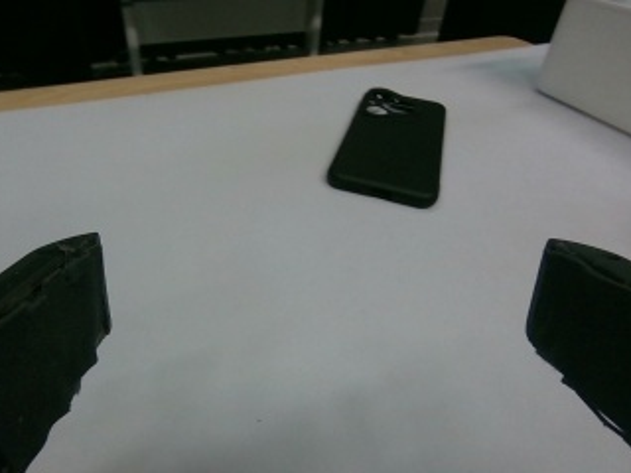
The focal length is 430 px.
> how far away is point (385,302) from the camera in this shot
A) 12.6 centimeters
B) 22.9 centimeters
B
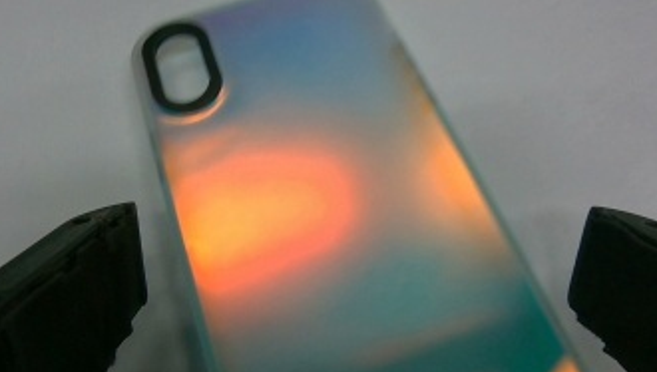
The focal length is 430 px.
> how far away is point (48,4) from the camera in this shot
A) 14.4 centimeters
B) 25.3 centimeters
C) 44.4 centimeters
A
